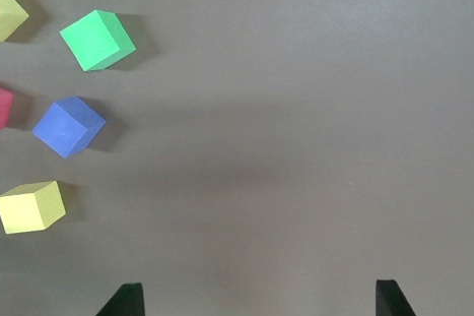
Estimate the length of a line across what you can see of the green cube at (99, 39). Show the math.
Real span ≈ 8.1 cm
Endpoints: (74, 55), (122, 25)
Span in the image = √((122 − 74)² + (55 − 25)²) = 57 px
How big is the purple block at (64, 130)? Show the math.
Real span ≈ 8.2 cm
Endpoints: (51, 147), (86, 104)
Span in the image = √((86 − 51)² + (147 − 104)²) = 55 px
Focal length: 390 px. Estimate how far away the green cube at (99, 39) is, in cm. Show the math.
Depth = focal length × real span ÷ span in the image = 390 × 8.1 ÷ 57 = 55.4 cm
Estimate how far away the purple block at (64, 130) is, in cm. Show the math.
Depth = focal length × real span ÷ span in the image = 390 × 8.2 ÷ 55 = 58.1 cm
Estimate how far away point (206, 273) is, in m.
0.678
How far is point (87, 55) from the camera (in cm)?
53.4
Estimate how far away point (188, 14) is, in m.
0.575
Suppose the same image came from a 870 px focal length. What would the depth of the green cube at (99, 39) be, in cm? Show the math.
Depth = focal length × real span ÷ span in the image = 870 × 8.1 ÷ 57 = 123.6 cm
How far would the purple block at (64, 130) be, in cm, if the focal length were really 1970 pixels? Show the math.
Depth = focal length × real span ÷ span in the image = 1970 × 8.2 ÷ 55 = 293.7 cm
